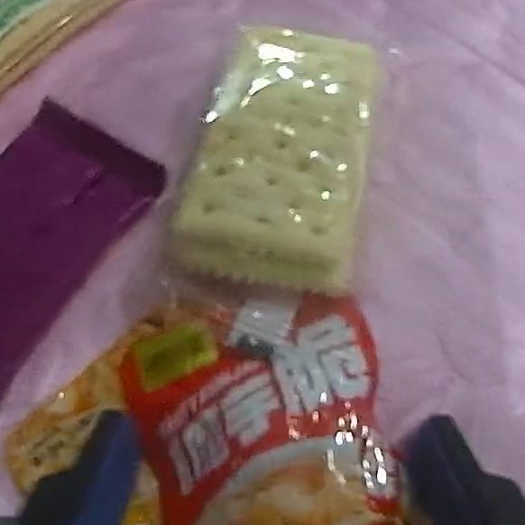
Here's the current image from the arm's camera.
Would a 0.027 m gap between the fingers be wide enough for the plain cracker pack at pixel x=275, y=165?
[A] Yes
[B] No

B

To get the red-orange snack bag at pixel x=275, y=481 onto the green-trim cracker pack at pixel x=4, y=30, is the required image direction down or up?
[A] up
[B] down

A

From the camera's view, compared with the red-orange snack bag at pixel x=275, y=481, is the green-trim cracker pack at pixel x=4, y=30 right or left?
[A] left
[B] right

A

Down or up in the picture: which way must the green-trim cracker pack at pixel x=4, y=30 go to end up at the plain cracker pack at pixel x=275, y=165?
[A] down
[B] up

A

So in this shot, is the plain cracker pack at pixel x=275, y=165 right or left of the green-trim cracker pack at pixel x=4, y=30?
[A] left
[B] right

B

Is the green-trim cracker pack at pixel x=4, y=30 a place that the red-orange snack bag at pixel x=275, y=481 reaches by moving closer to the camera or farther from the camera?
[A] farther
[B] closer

A

